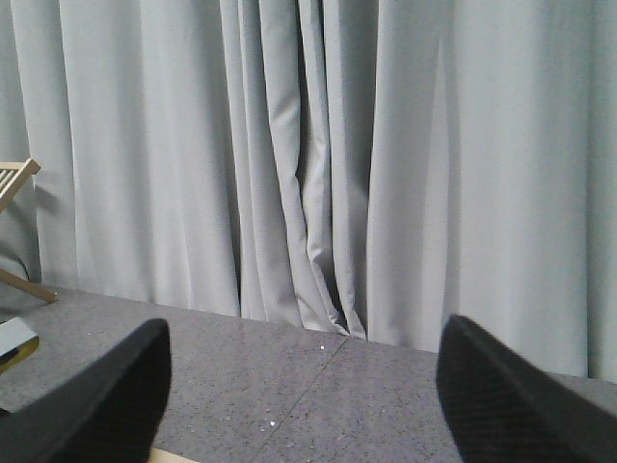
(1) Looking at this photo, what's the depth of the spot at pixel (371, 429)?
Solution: 51.4 cm.
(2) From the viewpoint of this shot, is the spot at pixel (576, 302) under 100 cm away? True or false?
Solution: True.
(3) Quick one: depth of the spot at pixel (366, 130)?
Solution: 66.5 cm.
